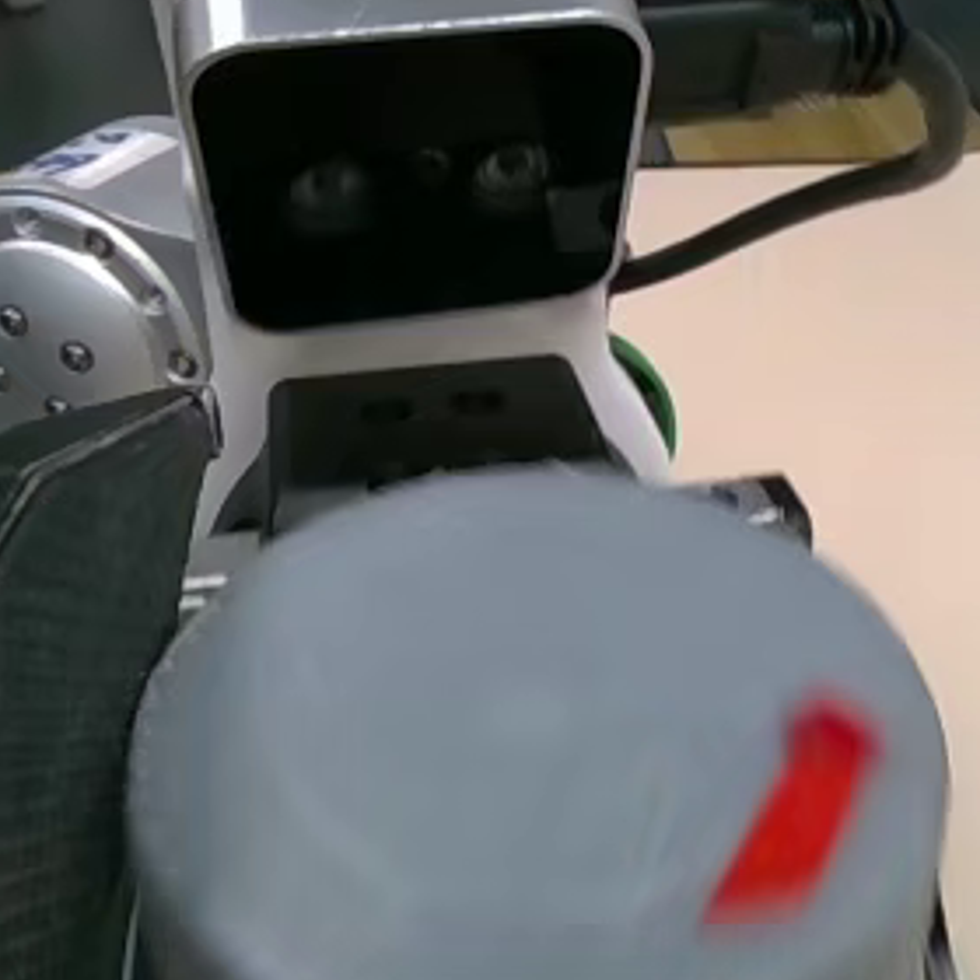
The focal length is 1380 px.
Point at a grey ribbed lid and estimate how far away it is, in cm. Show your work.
Position in the image: (467, 743)
Edges: (131, 801), (943, 801)
Size in the image = 943 − 131 = 812 px
Real size ≈ 4.6 cm
Distance from the camera = focal length × real size ÷ size in the image = 1380 × 4.6 ÷ 812 = 7.8 cm
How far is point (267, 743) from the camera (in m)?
0.077
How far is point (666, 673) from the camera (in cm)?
7.7
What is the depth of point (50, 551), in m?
0.072
